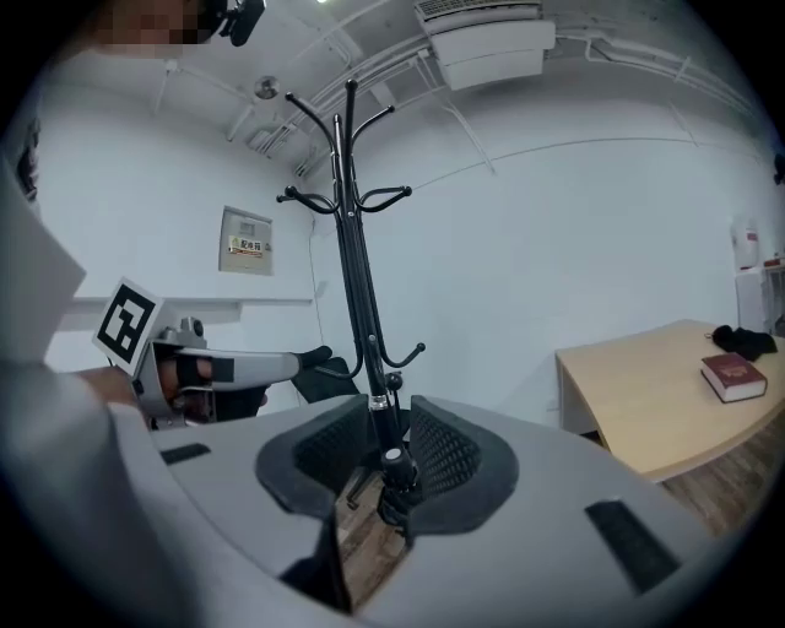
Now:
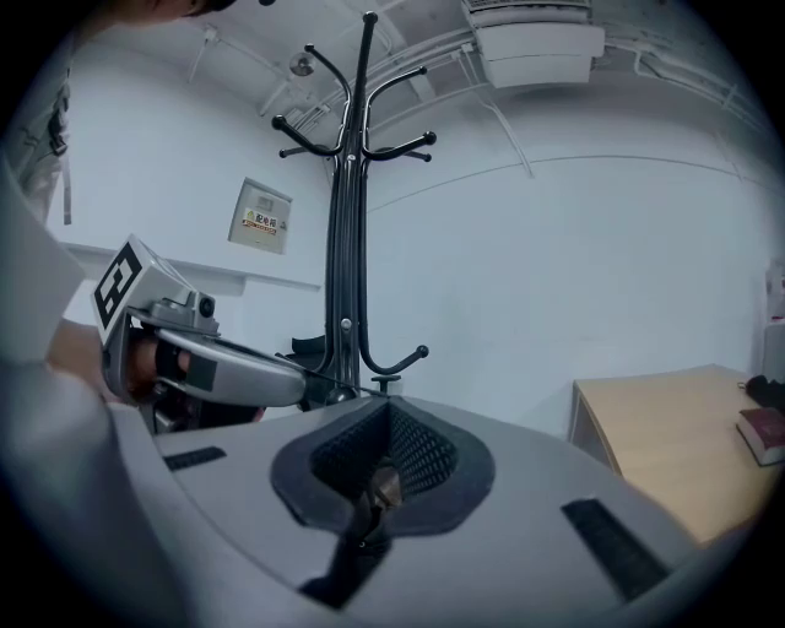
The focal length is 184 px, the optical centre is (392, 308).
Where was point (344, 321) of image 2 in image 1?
[370, 337]
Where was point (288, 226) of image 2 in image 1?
[272, 247]
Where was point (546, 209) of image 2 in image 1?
[510, 202]
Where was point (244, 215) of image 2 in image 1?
[229, 243]
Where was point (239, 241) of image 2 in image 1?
[229, 269]
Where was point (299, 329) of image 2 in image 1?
[298, 344]
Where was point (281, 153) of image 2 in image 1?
[278, 199]
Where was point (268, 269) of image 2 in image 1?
[260, 291]
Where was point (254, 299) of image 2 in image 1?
[252, 322]
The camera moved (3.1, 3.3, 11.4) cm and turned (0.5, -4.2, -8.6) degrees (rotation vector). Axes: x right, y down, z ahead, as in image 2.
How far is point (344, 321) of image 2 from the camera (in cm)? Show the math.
Same point in image 1: (370, 337)
Lens distortion: small
Corrected for the turn = (370, 337) rotated by (-0.5, 4.2, 8.6) degrees = (379, 336)
Parallax in x = 379 - 344 = 35 px
Pixels from centre = 379 - 392 = -13 px
Depth = (focal length × move right - pixels from centre × move ahead) / parallax = (184 × 3.1 - (-13) × 11.4) / 35 = (570.4 - (-148.2)) / 35 = 718.6 / 35 = 20.5 cm
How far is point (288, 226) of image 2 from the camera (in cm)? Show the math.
Same point in image 1: (272, 247)
Lens distortion: too large to triangulate
Depth by eye ≈ 140.0 cm
